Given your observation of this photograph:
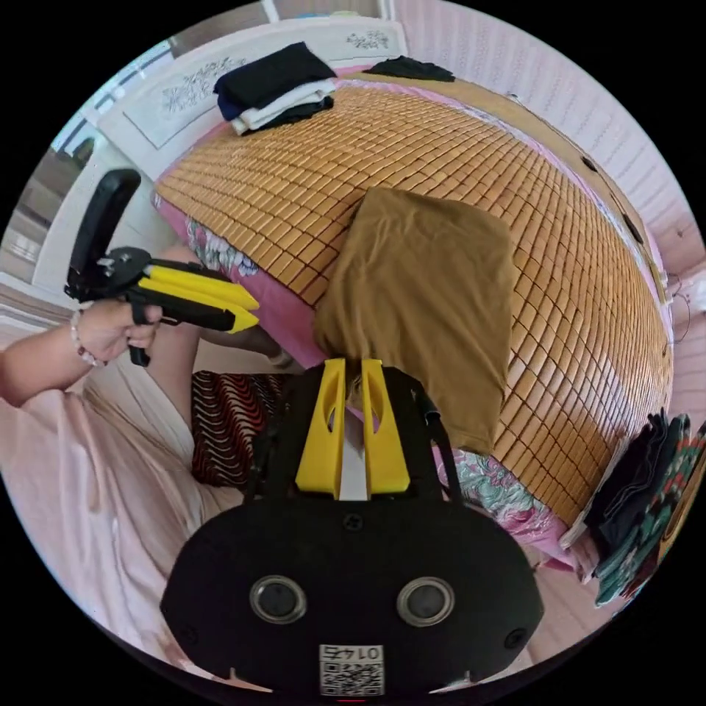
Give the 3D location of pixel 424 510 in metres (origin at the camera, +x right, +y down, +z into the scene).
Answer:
(0.019, 0.040, 0.045)

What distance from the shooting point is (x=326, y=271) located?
238 mm

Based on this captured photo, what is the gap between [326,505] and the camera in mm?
47

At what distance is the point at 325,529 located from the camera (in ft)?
0.137

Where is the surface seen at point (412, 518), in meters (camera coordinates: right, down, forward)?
(0.015, 0.041, 0.044)

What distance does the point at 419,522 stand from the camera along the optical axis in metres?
0.042

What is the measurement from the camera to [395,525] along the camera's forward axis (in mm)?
42

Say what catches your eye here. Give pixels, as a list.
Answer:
- brown long-sleeve shirt [423,309]

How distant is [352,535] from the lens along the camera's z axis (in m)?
0.041

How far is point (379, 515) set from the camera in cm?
4.5

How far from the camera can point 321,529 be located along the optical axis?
0.136ft
